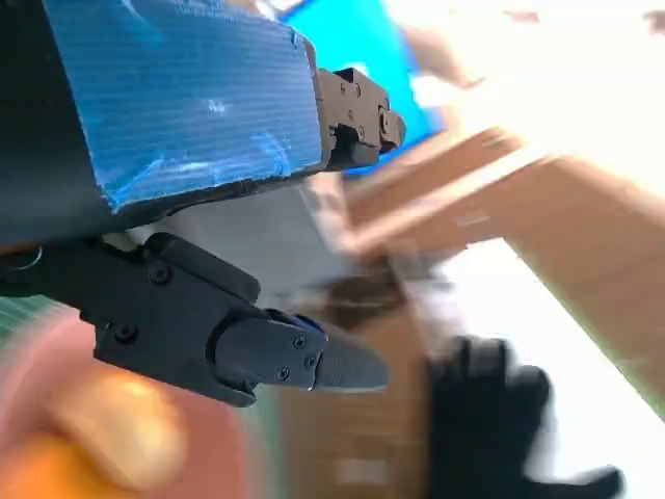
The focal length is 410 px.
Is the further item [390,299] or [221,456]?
[390,299]

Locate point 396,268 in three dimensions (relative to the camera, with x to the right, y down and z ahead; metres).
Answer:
(0.534, 0.137, 3.347)

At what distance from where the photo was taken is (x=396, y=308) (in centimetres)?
302.8

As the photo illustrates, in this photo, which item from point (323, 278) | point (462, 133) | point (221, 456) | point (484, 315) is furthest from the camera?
point (462, 133)

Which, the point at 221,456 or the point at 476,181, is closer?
the point at 221,456

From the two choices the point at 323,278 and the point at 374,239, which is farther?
the point at 374,239

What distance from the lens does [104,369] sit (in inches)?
10.42

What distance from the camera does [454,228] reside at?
344.1cm

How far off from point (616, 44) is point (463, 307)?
2341mm

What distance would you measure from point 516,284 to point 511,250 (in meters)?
0.33

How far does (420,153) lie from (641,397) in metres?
3.22

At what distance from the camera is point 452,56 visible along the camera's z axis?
466.4 cm

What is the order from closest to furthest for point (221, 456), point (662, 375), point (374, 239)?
point (221, 456) < point (662, 375) < point (374, 239)

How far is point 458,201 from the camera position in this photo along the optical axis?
365.1 centimetres

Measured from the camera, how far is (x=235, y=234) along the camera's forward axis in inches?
44.98

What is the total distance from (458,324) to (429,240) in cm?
92.8

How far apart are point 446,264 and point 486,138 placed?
5.949 feet

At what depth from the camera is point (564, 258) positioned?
2730mm

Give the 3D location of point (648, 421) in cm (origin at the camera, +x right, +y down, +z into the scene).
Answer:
(147.6, 78.8, 187.6)

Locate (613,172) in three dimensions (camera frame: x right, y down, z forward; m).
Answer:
(2.203, -0.624, 3.148)

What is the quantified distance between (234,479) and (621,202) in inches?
133.48

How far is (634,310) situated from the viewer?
2272 millimetres

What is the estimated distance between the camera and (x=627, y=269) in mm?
2473
